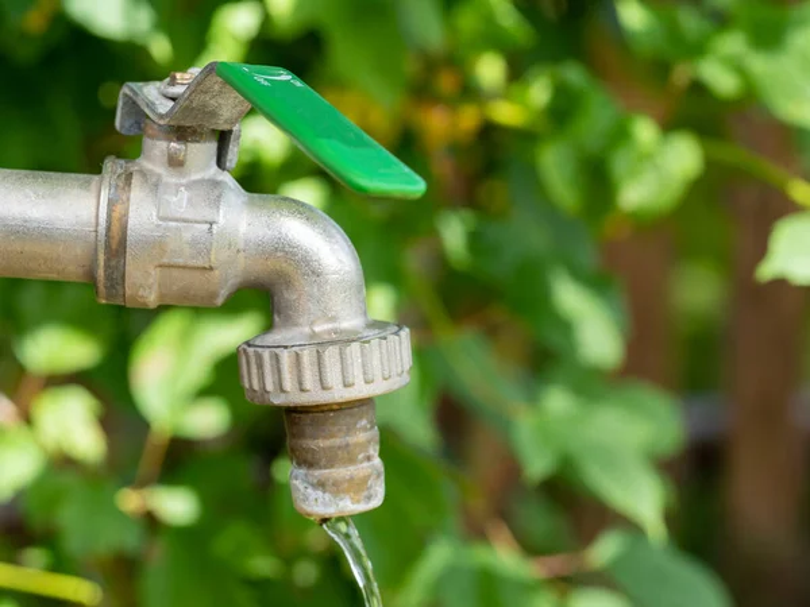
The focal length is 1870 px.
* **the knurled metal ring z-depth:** 36.2 centimeters
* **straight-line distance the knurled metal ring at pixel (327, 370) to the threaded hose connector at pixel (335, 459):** 2.1 centimeters
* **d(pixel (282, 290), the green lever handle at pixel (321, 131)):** 5.6 centimeters
